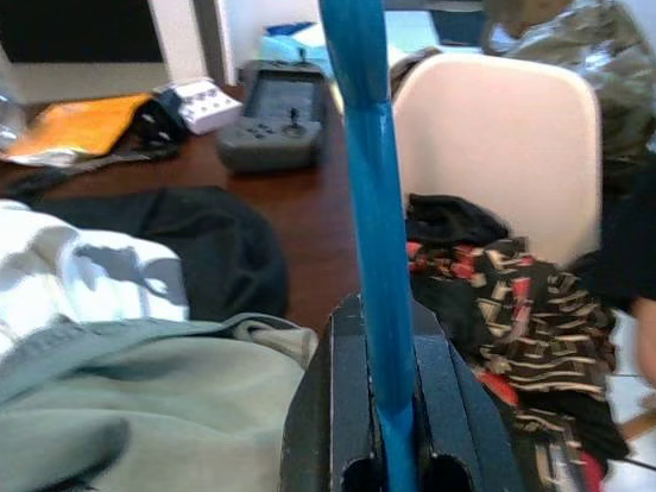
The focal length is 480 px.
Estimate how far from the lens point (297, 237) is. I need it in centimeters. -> 34.1 cm.
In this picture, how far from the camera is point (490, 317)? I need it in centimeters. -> 53.3 cm.
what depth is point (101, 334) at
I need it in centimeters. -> 19.9 cm.
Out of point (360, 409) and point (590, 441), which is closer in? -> Point (360, 409).
